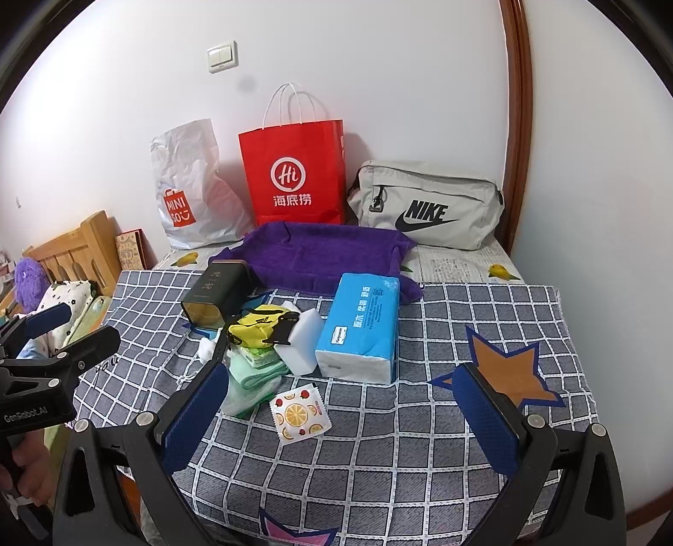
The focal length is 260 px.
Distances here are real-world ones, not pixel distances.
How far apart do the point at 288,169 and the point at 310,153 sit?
65 millimetres

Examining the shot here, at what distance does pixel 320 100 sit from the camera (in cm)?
58.3

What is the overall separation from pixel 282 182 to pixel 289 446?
54.2 cm

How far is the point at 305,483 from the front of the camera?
0.20 metres

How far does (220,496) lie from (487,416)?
27.8cm

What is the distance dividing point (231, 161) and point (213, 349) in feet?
1.90

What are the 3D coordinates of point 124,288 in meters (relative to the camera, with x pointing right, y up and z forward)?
(-0.539, -0.031, 0.508)

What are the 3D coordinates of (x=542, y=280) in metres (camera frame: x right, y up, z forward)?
(0.537, -0.012, 0.537)

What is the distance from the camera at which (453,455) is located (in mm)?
210

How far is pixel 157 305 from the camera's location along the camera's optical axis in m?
0.46

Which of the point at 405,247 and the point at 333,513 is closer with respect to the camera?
the point at 333,513

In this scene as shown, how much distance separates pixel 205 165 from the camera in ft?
1.71

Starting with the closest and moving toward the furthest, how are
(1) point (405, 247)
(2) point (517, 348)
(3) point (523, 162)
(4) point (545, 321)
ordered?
(2) point (517, 348), (4) point (545, 321), (1) point (405, 247), (3) point (523, 162)

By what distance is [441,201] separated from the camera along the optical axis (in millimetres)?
538

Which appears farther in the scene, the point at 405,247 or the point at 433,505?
the point at 405,247

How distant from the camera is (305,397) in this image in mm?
287

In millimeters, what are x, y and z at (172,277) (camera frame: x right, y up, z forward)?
(-366, -5, 509)

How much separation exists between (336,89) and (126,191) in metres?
0.82

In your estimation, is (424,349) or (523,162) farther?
(523,162)

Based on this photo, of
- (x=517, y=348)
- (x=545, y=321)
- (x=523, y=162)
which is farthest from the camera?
(x=523, y=162)

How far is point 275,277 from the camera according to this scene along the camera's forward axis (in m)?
0.46

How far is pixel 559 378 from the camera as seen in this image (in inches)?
9.99

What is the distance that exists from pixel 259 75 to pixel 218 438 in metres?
0.79
